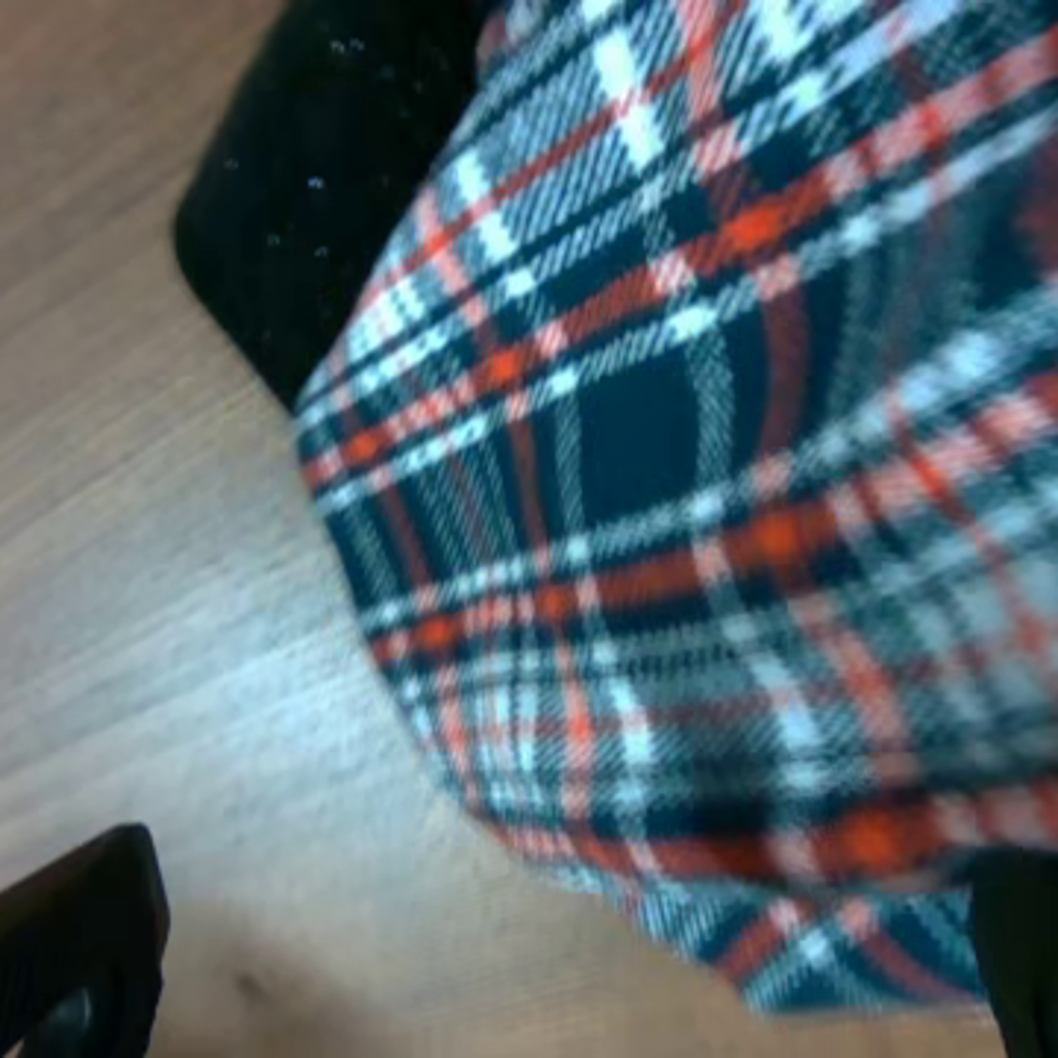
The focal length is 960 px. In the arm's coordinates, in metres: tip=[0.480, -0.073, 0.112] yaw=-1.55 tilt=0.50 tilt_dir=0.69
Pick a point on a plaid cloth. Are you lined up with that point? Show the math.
Plaid cloth: pixel (915, 409)
Where the gripper would land: (667, 785)
Gap right in the picture ≈ 0.030 m
Gap up in the picture ≈ 0.045 m
Picture right, in the arm's axes = (cos(yaw), sin(yaw)) = (cos(-1.55), sin(-1.55)) = (0.021, -1.000)
Picture up, in the arm's axes = (-sin(yaw), cos(yaw)) = (1.000, 0.021)
Move = gap right * picture right + gap up * picture up = 0.030 * (0.021, -1.000) + 0.045 * (1.000, 0.021) = (0.046, -0.029) m
New position = tip + move = (0.480, -0.073) + (0.046, -0.029) = (0.526, -0.102) m
Distance to move = sqrt(0.046^2 + (-0.029)^2) = 0.054 m
Lined up (within 0.02 m)? 0.054 >= 0.02, so no
